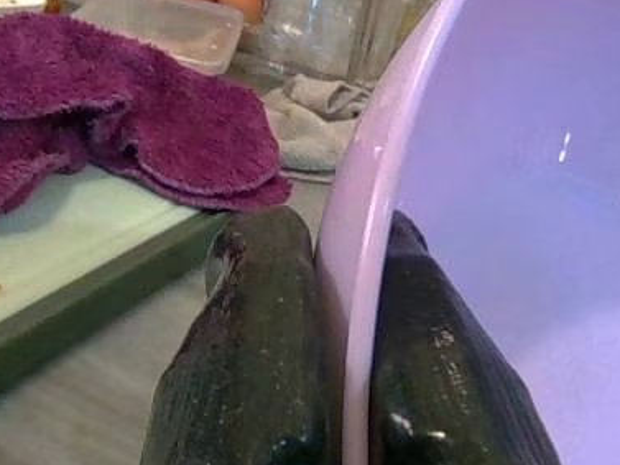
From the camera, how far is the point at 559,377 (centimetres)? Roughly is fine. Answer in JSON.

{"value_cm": 14}

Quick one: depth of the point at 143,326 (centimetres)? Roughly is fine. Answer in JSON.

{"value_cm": 27}

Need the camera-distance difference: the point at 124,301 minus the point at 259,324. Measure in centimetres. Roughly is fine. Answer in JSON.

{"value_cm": 20}

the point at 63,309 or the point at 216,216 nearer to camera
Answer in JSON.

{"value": "point at 63,309"}

